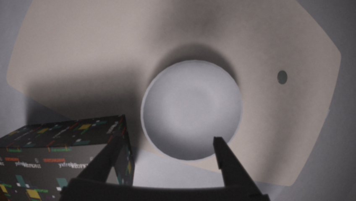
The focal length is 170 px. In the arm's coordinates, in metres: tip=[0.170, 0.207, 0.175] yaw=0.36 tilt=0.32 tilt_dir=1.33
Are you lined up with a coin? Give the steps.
Coin: pixel (282, 77)
Spot straight below the gripper: (159, 107)
Offset right in the image ~ 0.207 m
Offset up in the image ~ 0.042 m
Image right, in the arm's axes = (cos(yaw), sin(yaw)) = (cos(0.36), sin(0.36)) = (0.936, 0.352)
Image up, in the arm's axes = (-sin(yaw), cos(yaw)) = (-0.352, 0.936)
Move = offset right * image right + offset up * image up = 0.207 * (0.936, 0.352) + 0.042 * (-0.352, 0.936) = (0.179, 0.112) m
Goal = tip + move = (0.170, 0.207) + (0.179, 0.112) = (0.349, 0.319) m
Length of the move = sqrt(0.179**2 + 0.112**2) = 0.211 m
Lined up (within 0.02 m)? 0.211 >= 0.02, so no
